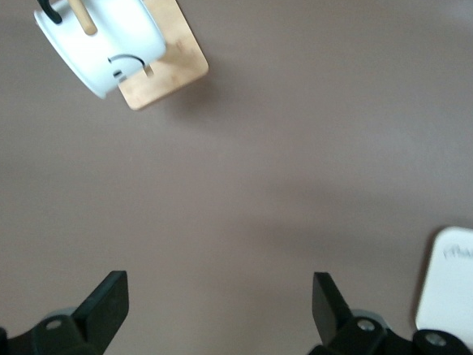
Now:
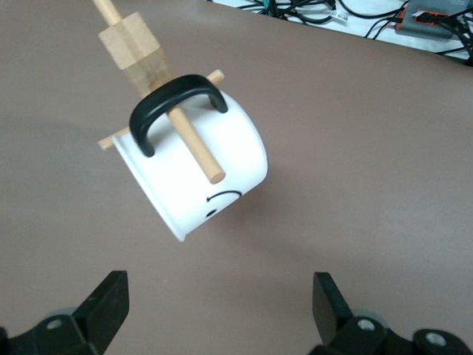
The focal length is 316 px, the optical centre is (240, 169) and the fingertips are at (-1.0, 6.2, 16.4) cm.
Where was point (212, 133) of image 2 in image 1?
[106, 7]
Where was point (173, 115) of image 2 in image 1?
out of view
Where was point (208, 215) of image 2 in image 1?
[116, 75]
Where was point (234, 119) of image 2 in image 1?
out of view
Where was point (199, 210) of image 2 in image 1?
[106, 69]
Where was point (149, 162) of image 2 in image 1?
[59, 28]
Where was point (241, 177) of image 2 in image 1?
[137, 44]
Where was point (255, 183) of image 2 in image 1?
[155, 53]
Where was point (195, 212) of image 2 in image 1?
[102, 70]
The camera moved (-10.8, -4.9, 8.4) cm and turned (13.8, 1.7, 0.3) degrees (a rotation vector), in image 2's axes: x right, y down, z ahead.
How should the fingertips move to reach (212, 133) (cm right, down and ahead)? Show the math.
Match in image 1: (106, 7)
Lens distortion: small
Without the rotation = (106, 7) rotated by (-13.8, -1.7, -0.3) degrees = (106, 93)
Disparity in x = 106 - 212 = -106 px
Pixels from centre = 106 - 240 = -134 px
Depth = (focal length * move right - pixels from centre * move ahead) / disparity = (316 * (-10.8) - (-134) * 8.4) / (-106) = (-3412.8 - (-1125.6)) / (-106) = -2287.2 / (-106) = 21.6 cm
Right of the camera = (x - centre x) * depth / focal length = (212 - 240) * 21.6 / 316 = -1.9 cm
Down from the camera = (y - centre y) * depth / focal length = (133 - 169) * 21.6 / 316 = -2.5 cm
Offset = (right, down, depth) - fingertips = (-1.9, -2.5, 21.6) - (-1.0, 6.2, 16.4) = (-0.9, -8.7, 5.2) cm
Between the fingers? no
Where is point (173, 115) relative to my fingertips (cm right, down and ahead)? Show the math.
Match in image 1: out of view, so can't triangulate
Depth ~ 18.4 cm
Right of the camera = (x - centre x) * depth / focal length = (173 - 240) * 18.4 / 316 = -3.9 cm
Down from the camera = (y - centre y) * depth / focal length = (115 - 169) * 18.4 / 316 = -3.1 cm
Offset = (right, down, depth) - fingertips = (-3.9, -3.1, 18.4) - (-1.0, 6.2, 16.4) = (-2.9, -9.3, 2.0) cm
Between the fingers? no
